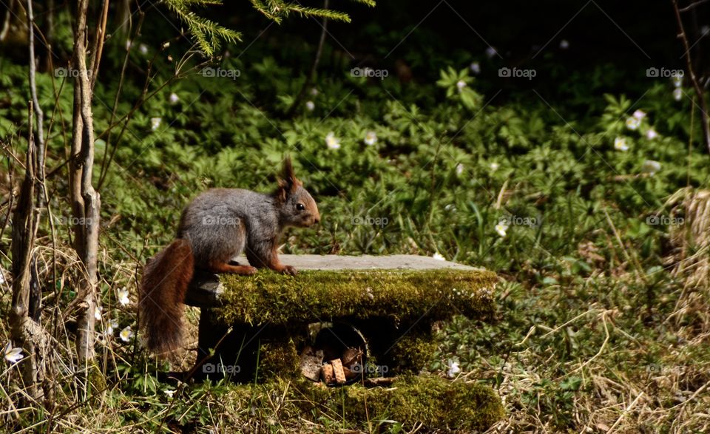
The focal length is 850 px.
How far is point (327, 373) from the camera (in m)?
4.344
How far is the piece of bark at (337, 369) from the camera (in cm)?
432.8
